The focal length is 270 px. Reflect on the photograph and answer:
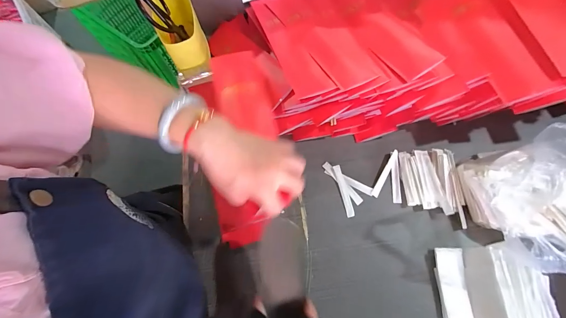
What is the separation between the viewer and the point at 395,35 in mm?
462

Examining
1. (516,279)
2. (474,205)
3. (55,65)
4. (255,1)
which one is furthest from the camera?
(255,1)

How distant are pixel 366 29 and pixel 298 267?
1.397 feet

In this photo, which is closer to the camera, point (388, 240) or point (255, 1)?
point (388, 240)

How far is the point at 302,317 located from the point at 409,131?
376 mm

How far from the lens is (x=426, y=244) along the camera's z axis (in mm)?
440

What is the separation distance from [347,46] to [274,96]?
0.501 ft

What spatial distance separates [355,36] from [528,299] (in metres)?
0.47

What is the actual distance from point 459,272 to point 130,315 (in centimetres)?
43.7

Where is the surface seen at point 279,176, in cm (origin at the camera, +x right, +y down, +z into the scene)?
(-0.4, 2.0, 31.8)

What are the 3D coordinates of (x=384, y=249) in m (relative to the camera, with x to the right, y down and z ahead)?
(0.164, 0.147, 0.437)

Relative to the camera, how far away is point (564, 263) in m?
0.32

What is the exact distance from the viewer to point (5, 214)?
19.2 centimetres

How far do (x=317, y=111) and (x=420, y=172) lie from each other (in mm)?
208

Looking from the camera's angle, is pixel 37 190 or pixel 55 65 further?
pixel 55 65

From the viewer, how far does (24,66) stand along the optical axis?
9.67 inches

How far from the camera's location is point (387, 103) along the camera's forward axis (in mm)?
461

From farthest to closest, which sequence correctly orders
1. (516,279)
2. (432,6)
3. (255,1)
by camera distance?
(255,1) > (432,6) > (516,279)

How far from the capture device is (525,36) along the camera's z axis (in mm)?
423

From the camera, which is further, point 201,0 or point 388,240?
point 201,0

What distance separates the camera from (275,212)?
33.2 centimetres

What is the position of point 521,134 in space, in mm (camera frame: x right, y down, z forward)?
(448, -46, 509)

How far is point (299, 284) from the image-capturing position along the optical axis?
0.42 m
